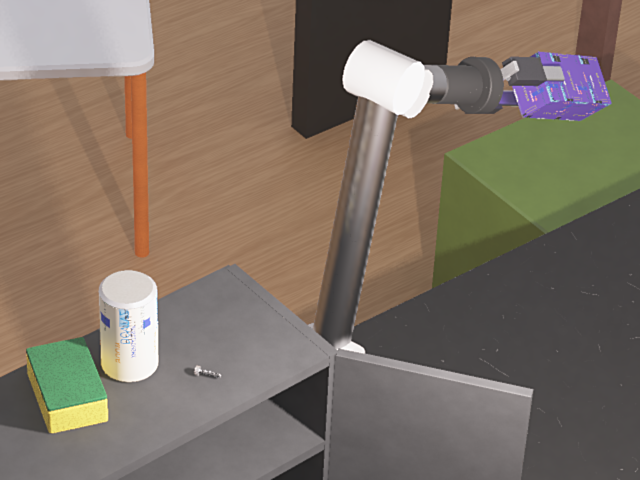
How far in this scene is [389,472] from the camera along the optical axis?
2.66 meters

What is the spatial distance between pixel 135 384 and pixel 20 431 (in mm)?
150

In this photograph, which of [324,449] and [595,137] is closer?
[324,449]

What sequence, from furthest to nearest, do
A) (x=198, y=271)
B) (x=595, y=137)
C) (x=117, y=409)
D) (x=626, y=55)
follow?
(x=626, y=55), (x=198, y=271), (x=595, y=137), (x=117, y=409)

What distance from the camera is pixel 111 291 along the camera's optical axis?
2.45m

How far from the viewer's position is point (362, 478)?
2.68 metres

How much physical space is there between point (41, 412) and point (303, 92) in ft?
6.59

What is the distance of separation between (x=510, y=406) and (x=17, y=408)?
0.58 m

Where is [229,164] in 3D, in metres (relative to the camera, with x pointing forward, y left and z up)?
(4.383, 0.185, 0.154)

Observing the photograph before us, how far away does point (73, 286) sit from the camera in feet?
13.37

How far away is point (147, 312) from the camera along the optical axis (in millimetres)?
2448

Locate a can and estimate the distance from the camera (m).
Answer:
(128, 326), 2.448 m

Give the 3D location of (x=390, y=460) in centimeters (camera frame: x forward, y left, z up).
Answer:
(264.4, -8.7, -27.1)

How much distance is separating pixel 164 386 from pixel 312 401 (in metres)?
0.21

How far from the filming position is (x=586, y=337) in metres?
3.04

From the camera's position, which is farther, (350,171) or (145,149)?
(145,149)

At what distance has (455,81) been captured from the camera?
2887 millimetres

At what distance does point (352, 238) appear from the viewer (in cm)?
269.9
